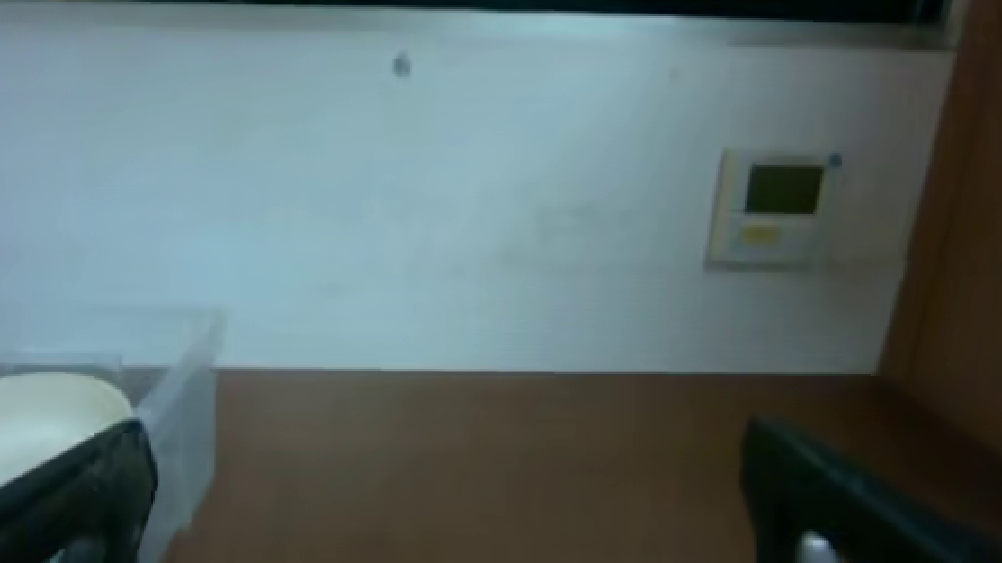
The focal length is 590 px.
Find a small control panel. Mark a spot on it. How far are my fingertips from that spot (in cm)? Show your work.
Where the fingertips would meet: pixel (432, 451), depth ~ 9.5 cm
Small control panel: pixel (781, 209), depth ~ 60.1 cm
Forward = object depth - fingertip depth = 60.1 - 9.5 = 50.6 cm
Right of the fingertips ~ 36.1 cm
Down from the fingertips ~ -6.4 cm
Distance = sqrt(forward**2 + right**2 + down**2) = sqrt(50.6**2 + 36.1**2 + (-6.4)**2) = 62.5 cm
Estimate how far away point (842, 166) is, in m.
0.60
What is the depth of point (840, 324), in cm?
65.2
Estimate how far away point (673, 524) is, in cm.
43.8
